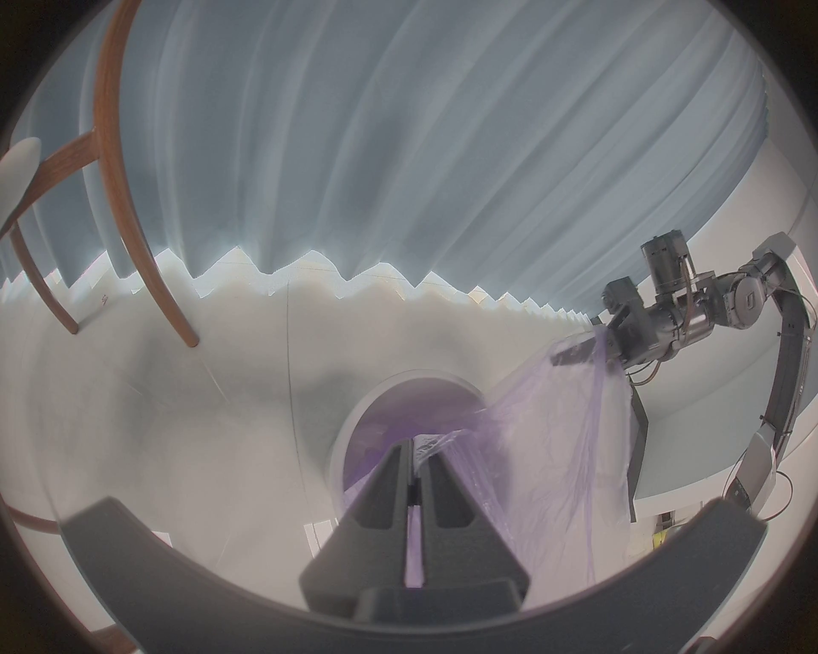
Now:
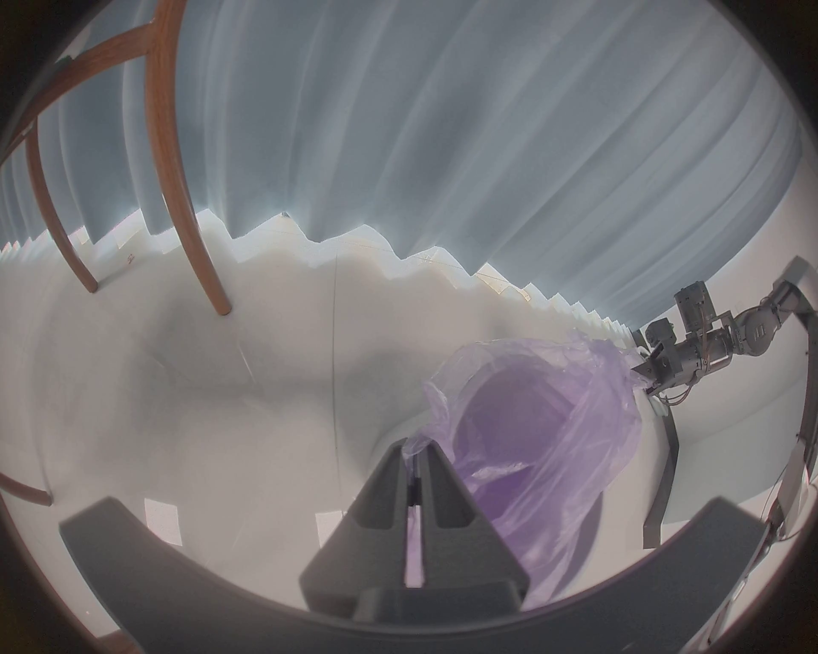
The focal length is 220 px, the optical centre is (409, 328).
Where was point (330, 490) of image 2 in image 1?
[298, 490]
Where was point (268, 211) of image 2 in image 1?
[222, 248]
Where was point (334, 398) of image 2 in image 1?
[294, 411]
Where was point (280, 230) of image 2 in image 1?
[235, 262]
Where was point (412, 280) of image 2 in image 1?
[360, 297]
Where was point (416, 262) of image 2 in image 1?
[365, 279]
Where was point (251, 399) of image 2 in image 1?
[224, 419]
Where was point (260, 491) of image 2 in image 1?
[240, 495]
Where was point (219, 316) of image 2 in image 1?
[189, 348]
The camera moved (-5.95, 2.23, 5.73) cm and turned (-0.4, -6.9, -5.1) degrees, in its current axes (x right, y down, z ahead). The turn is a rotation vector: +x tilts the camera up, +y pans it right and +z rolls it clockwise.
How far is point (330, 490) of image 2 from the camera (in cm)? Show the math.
Same point in image 1: (298, 490)
Lens distortion: too large to triangulate
Estimated depth ≈ 25.5 cm
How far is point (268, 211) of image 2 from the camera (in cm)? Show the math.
Same point in image 1: (222, 248)
Lens distortion: too large to triangulate
Estimated depth ≈ 36.9 cm
